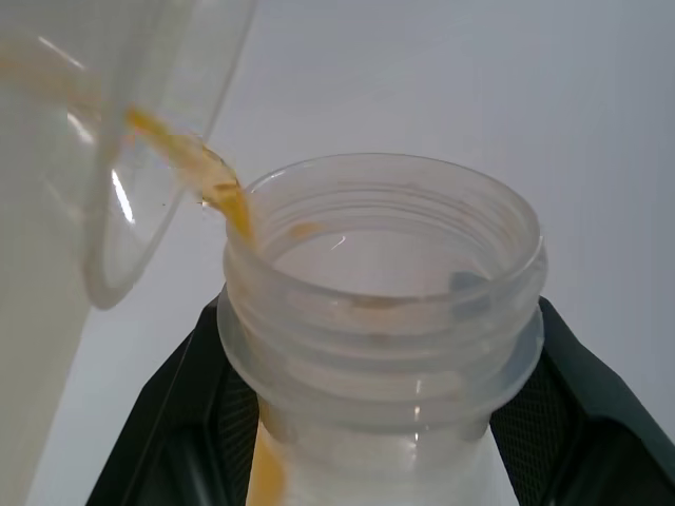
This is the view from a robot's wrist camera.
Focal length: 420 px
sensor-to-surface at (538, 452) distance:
7 cm
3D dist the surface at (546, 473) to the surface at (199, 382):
6 cm
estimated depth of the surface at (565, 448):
6 cm
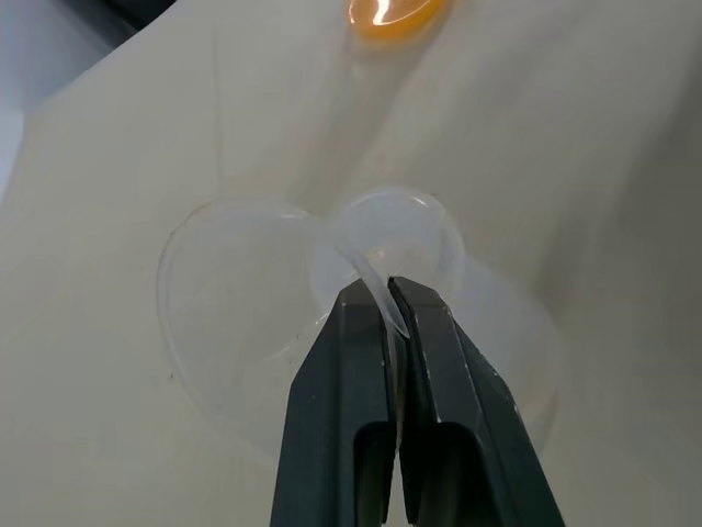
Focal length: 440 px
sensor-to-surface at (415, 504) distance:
7 cm
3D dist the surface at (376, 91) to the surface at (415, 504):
25 cm
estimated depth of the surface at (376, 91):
27 cm
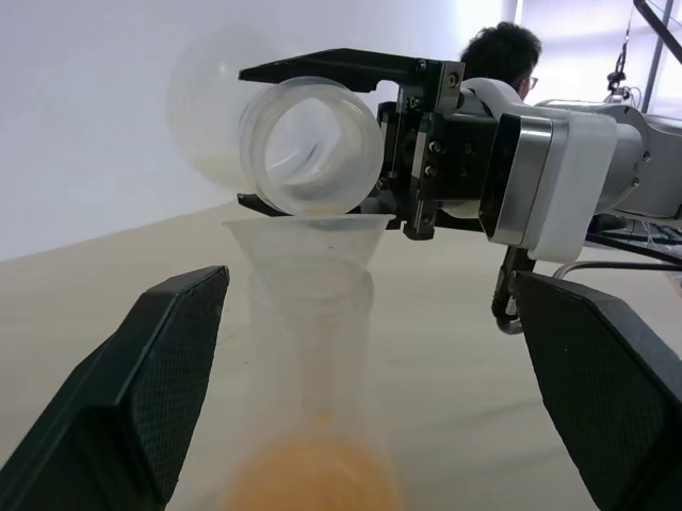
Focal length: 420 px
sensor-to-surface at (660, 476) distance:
6 cm
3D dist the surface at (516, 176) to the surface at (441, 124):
3 cm
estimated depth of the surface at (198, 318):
8 cm
